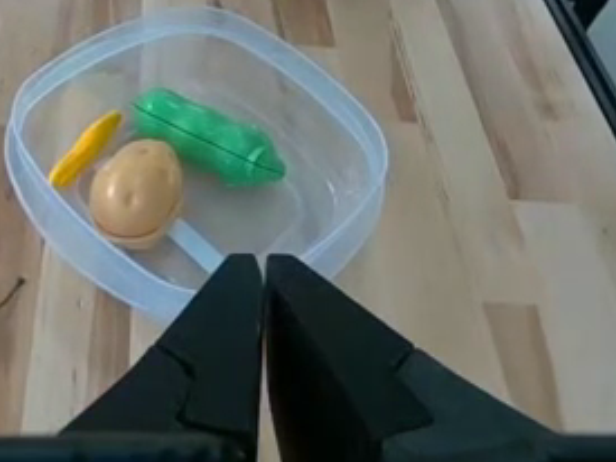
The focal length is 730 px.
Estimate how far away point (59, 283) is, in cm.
35.2
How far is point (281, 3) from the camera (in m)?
0.517
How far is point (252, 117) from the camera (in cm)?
44.1
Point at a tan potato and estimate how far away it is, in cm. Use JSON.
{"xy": [137, 189], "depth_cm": 34.9}
